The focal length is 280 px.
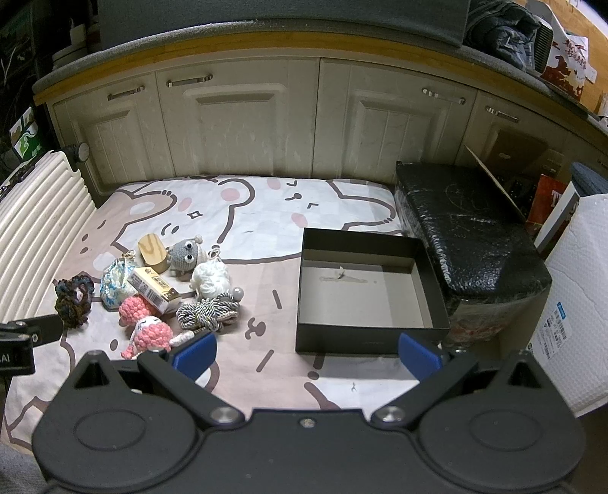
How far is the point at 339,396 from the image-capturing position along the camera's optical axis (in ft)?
1.031

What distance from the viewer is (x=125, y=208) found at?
532mm

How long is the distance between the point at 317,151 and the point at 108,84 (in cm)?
48.3

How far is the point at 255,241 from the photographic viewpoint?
0.484m

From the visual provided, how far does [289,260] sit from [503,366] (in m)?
0.401

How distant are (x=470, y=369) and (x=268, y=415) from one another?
61 millimetres

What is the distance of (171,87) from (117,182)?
292 millimetres

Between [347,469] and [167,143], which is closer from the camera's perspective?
[347,469]

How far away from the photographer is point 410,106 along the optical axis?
1.403ft

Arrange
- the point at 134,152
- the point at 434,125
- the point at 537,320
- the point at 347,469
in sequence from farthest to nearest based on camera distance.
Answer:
the point at 134,152 → the point at 434,125 → the point at 537,320 → the point at 347,469

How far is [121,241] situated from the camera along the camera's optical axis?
0.470m

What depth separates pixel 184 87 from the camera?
44.7 centimetres

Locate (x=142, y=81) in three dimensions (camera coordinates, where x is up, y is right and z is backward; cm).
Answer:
(37.1, -33.9, -40.7)

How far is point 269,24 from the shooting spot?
346mm

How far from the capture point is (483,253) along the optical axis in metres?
0.371

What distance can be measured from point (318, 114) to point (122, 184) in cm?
50.9

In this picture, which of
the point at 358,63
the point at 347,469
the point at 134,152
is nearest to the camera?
the point at 347,469

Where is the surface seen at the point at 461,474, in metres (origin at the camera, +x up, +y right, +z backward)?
(-0.037, 0.027, -0.035)

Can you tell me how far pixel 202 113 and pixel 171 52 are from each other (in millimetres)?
160

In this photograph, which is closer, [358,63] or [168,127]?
[358,63]

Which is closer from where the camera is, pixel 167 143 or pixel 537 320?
pixel 537 320

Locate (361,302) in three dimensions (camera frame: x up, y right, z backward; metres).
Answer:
(-0.053, 0.072, -0.396)

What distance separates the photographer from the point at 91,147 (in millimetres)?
484
